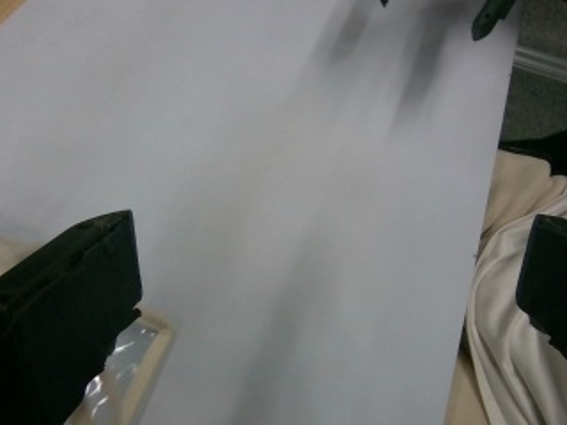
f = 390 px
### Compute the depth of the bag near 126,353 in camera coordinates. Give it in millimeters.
260 mm

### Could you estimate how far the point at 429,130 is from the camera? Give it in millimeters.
345 mm

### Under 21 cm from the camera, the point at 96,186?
No

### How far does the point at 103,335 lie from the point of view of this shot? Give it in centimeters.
7.7 cm

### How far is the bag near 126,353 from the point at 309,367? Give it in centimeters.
12.3 cm

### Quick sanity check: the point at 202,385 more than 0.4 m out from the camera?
No

